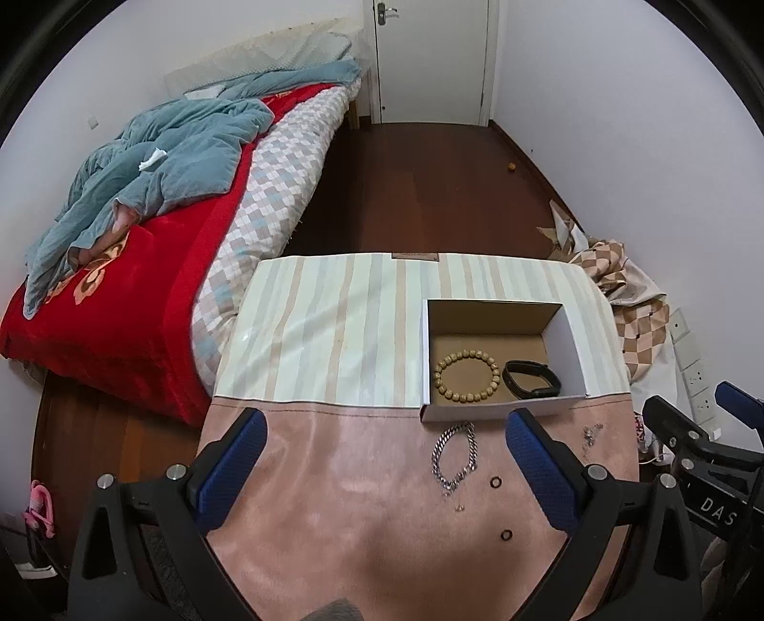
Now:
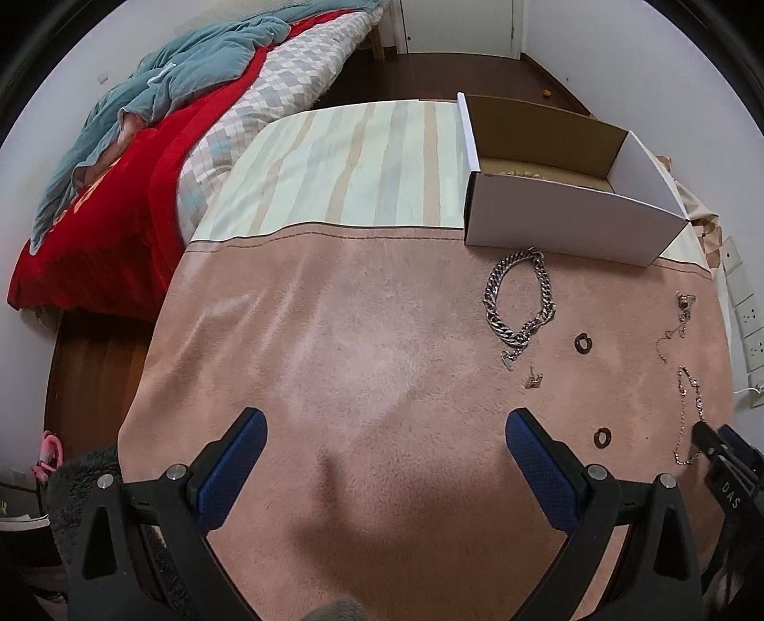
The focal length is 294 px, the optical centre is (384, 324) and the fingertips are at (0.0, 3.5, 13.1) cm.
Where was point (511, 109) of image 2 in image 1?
[462, 305]
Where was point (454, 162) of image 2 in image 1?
[417, 342]
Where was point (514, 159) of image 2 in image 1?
[463, 333]
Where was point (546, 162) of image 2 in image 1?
[489, 331]
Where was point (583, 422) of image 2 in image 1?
[493, 527]
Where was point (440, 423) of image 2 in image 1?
[405, 533]
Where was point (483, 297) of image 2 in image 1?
[431, 459]
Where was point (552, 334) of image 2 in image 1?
[475, 478]
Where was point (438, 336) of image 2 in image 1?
[402, 484]
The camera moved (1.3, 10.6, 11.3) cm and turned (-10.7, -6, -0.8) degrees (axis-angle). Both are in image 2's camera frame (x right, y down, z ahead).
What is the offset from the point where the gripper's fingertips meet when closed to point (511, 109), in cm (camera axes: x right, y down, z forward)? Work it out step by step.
In image 1: (462, 305)
Lens distortion: too large to triangulate
Depth ≈ 18.1 cm
Right of the camera ≈ 10.7 cm
Down from the camera ≈ -18.1 cm
From the fingertips = (right, down, depth) − fingertips = (10.7, -18.1, 18.1) − (0.0, 3.5, 13.1) = (10.7, -21.6, 5.0) cm
Between the fingers? no
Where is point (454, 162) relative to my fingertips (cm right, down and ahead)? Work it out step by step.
In image 1: (417, 342)
Lens distortion: too large to triangulate
Depth ≈ 23.7 cm
Right of the camera ≈ 6.5 cm
Down from the camera ≈ -15.1 cm
From the fingertips = (right, down, depth) − fingertips = (6.5, -15.1, 23.7) − (0.0, 3.5, 13.1) = (6.5, -18.6, 10.6) cm
Between the fingers? no
